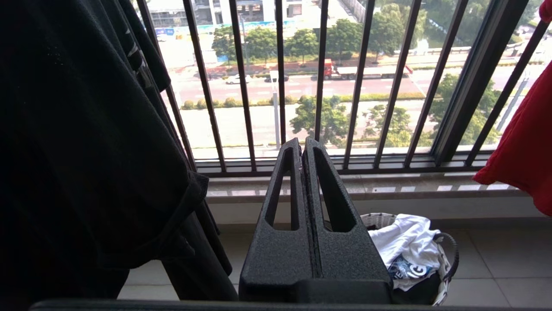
Calculate the distance from the spot at pixel (394, 120) to the spot at pixel (347, 167). (in mm)
269 mm
Calculate the distance from the spot at pixel (197, 63) to the spot at pixel (469, 126). (in mm)
1084 mm
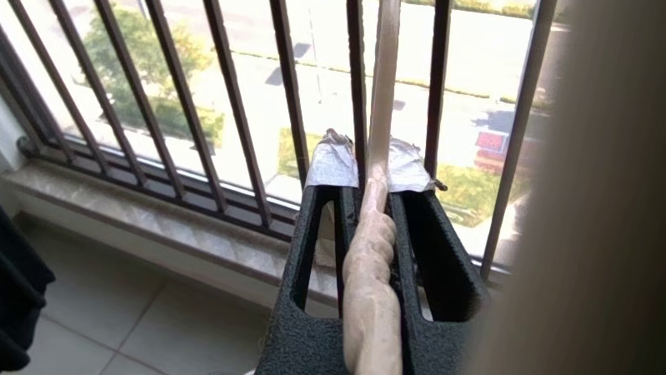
Calculate the distance from the spot at pixel (14, 244) to the spot at pixel (460, 177). (in mm)
822 mm
Calculate the distance from the spot at pixel (104, 81) to the spot at pixel (132, 29). (in mm)
246 mm
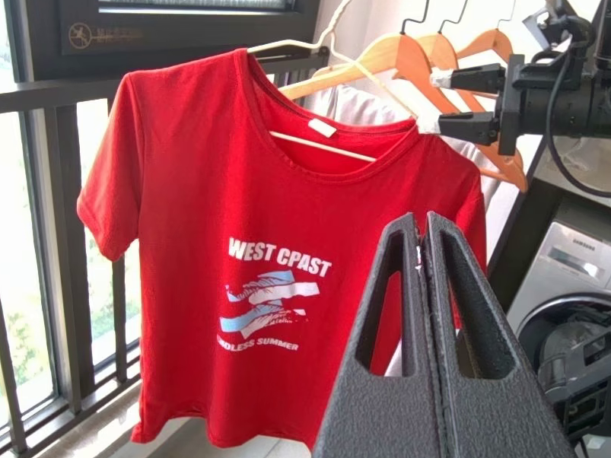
Calculate the distance from the spot at pixel (315, 321) to the spot at pixel (89, 401). (in mm)
845 mm
Calculate the distance from the spot at pixel (52, 368) to the spot at pixel (13, 329). (in mm)
191 mm
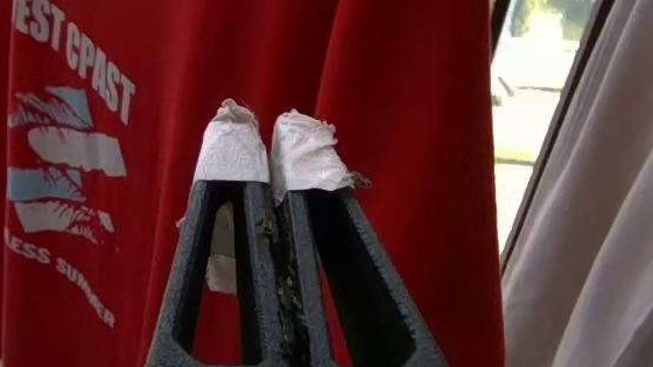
Calculate the distance from the spot at pixel (538, 96) to the spot at pixel (585, 129). (in mm)
484 mm
Calculate the distance from the spot at pixel (641, 150) to the spot at pixel (609, 227). (in mm)
65 mm
